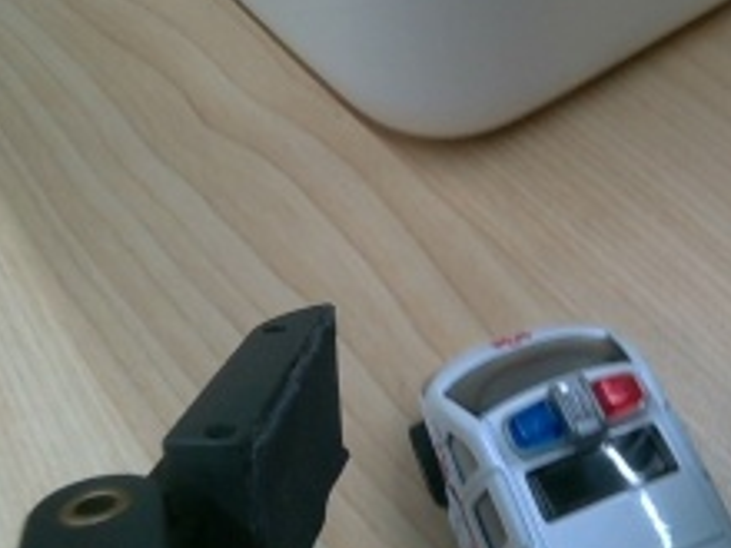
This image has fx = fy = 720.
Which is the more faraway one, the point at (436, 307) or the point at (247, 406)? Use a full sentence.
Measured from the camera, the farther of the point at (436, 307) and the point at (247, 406) is the point at (436, 307).
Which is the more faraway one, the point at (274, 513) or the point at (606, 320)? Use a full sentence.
Measured from the camera, the farther of the point at (274, 513) and the point at (606, 320) is the point at (606, 320).
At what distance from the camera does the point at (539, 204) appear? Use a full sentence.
In this image, the depth of the point at (539, 204) is roughly 17.2 cm.
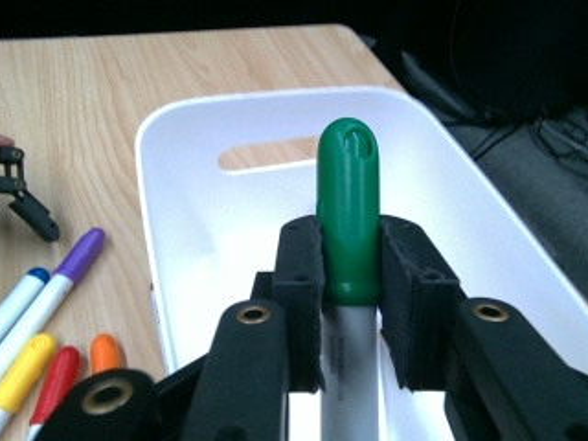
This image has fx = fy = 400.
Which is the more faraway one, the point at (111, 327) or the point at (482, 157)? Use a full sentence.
Measured from the camera, the farther of the point at (111, 327) and the point at (482, 157) is the point at (482, 157).
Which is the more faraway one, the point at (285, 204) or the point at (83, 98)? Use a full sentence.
Measured from the camera, the farther of the point at (285, 204) and the point at (83, 98) is the point at (83, 98).
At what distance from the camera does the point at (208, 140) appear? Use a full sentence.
In this image, the depth of the point at (208, 140) is roughly 24.5 cm.
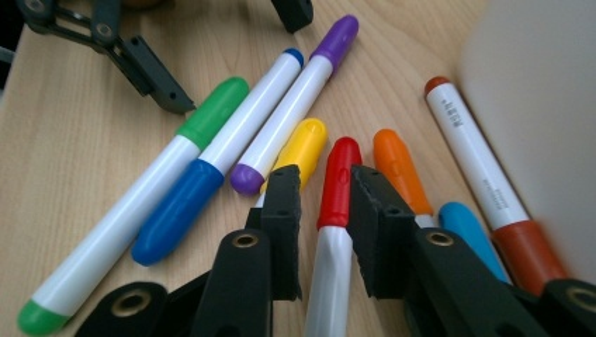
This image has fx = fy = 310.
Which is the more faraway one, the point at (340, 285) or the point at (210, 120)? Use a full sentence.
Measured from the camera, the farther of the point at (340, 285) and the point at (210, 120) is the point at (210, 120).
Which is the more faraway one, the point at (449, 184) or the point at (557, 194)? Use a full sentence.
Measured from the camera, the farther of the point at (449, 184) and the point at (557, 194) is the point at (449, 184).
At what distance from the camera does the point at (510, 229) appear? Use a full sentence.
In this image, the depth of the point at (510, 229) is roughly 12.7 cm.
